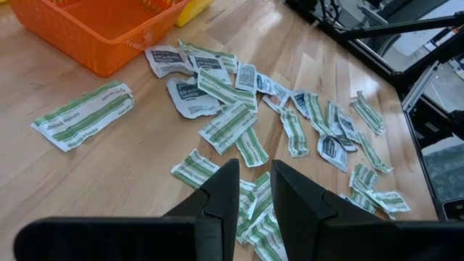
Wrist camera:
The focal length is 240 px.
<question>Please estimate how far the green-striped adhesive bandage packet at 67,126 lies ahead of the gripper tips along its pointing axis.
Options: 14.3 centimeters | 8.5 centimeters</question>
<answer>8.5 centimeters</answer>
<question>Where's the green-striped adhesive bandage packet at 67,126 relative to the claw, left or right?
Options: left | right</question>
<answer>left</answer>
